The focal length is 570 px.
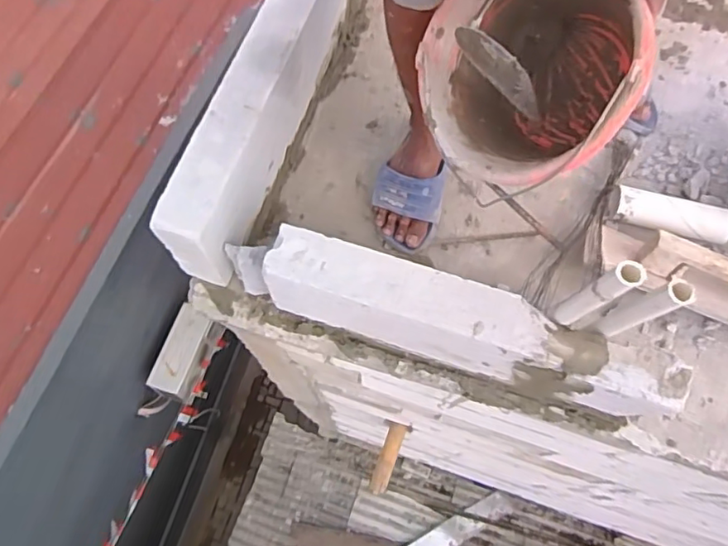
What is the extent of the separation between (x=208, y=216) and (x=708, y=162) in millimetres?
872

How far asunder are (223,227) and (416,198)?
0.321 meters

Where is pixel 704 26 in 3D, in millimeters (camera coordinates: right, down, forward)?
(676, -489, 1125)

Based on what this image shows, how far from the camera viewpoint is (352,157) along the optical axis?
3.339 ft

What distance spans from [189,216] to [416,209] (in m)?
0.375

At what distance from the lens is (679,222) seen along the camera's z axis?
90.0cm

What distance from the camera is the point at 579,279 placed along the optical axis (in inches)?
33.62

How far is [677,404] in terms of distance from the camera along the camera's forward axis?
0.701 m

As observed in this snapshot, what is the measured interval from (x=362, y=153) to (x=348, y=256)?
0.333 m

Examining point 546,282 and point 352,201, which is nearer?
point 546,282

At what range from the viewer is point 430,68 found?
65.8 centimetres

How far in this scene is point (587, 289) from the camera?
0.622 metres

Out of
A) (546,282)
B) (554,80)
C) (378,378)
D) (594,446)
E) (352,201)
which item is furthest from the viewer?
(378,378)

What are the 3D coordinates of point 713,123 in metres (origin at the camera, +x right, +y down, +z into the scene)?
(0.644, -0.275, 1.044)

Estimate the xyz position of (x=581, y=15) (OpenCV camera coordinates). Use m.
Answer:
(0.263, -0.311, 0.684)

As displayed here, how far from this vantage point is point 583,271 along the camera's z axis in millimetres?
863

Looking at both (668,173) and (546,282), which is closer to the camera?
(546,282)

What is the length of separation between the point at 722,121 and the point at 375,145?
642mm

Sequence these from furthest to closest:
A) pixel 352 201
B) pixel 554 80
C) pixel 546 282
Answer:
pixel 352 201 > pixel 546 282 > pixel 554 80

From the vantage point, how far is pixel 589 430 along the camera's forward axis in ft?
2.914

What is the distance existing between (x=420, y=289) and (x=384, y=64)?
0.549 meters

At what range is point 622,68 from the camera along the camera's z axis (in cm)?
65.9

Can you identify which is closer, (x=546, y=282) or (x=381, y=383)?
(x=546, y=282)
